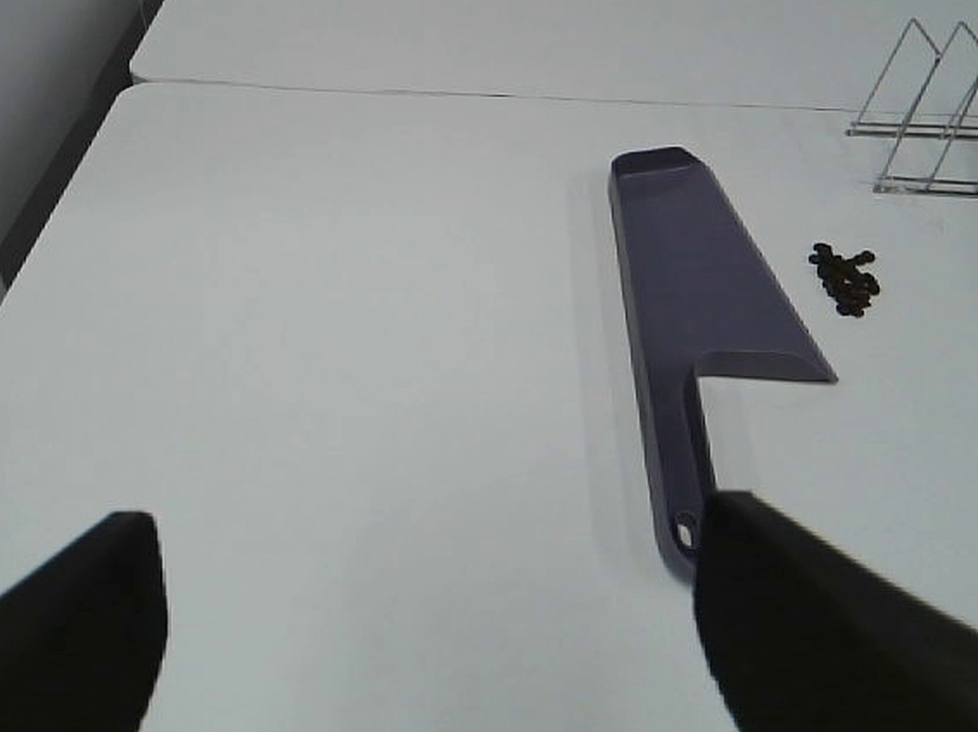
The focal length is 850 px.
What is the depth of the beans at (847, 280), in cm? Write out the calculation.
Physical size ≈ 3.7 cm
Edge pixels: (819, 280), (876, 280)
Size in pixels = 876 - 819 = 57 px
Depth = focal length * physical size / size in pixels = 850 * 3.7 / 57 = 55.2 cm
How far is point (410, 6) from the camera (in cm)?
80.7
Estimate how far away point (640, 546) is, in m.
0.426
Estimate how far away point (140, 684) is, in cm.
11.1
